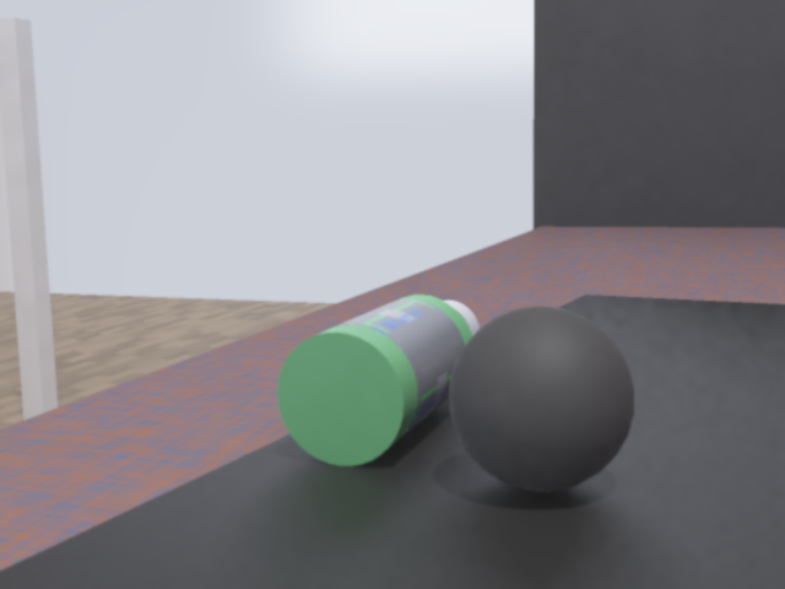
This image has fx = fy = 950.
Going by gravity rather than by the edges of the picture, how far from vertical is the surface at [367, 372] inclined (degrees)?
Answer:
0 deg.
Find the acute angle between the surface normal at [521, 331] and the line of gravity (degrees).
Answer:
35 deg.
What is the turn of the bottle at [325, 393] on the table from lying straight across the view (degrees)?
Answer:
70 deg.
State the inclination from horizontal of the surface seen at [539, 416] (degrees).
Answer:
89 deg.
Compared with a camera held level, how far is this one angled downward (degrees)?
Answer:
8 deg.
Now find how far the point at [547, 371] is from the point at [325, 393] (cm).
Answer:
8 centimeters.
